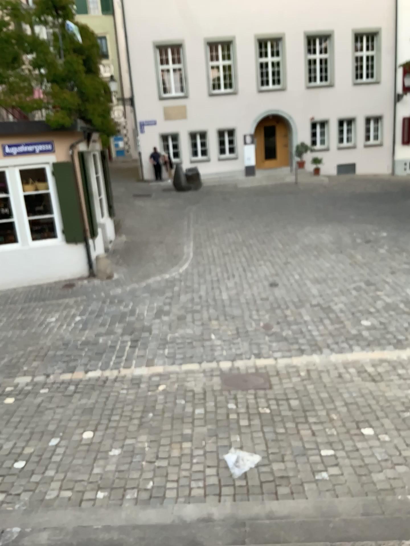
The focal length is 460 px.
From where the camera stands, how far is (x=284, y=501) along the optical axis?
3318 mm

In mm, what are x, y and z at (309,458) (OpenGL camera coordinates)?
(876, -1581, -3895)

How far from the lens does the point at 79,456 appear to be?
161 inches

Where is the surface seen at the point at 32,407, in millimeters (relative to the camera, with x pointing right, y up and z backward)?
(-1844, -1444, -4898)

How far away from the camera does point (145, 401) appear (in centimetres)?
488

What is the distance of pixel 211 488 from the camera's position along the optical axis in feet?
11.8

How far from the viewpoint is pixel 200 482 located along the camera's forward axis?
3.67 m

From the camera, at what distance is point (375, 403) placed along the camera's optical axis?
455 cm

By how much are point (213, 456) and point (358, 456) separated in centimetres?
122

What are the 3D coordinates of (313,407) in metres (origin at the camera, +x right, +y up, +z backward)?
(1.07, -1.35, -4.57)

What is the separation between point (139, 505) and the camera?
133 inches

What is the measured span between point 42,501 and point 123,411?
1337mm

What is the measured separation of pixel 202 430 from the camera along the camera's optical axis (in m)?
4.36

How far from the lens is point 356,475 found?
3.65 metres
